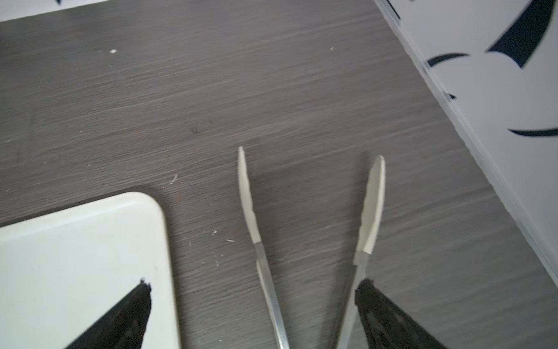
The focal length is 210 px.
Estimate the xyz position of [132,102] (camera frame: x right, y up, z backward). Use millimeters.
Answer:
(-188, 86, -251)

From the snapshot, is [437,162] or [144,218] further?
[437,162]

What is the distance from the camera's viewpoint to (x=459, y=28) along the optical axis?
12.21 inches

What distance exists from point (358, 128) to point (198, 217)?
0.206m

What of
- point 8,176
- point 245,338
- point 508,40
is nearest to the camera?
point 245,338

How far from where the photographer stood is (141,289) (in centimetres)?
7.6

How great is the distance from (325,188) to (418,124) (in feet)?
0.458

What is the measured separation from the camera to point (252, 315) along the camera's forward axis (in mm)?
189

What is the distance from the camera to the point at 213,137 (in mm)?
244

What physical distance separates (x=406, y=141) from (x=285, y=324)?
8.81 inches

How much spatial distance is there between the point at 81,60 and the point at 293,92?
0.975 ft

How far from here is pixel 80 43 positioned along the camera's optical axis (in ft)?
0.907

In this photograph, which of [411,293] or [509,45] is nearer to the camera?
[411,293]

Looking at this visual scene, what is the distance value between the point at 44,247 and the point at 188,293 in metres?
0.152

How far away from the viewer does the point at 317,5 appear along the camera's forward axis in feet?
1.083

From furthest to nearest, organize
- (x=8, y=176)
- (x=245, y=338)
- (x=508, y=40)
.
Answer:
1. (x=508, y=40)
2. (x=8, y=176)
3. (x=245, y=338)

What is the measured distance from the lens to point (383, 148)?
257 millimetres

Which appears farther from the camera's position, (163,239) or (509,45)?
(509,45)

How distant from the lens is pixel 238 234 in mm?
210

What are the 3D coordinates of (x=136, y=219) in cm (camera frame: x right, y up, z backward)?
(-14.6, -4.3, -20.2)

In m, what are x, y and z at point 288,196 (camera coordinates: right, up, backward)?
(0.009, -0.023, -0.228)

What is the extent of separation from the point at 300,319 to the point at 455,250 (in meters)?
0.163

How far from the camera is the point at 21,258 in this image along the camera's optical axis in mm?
181
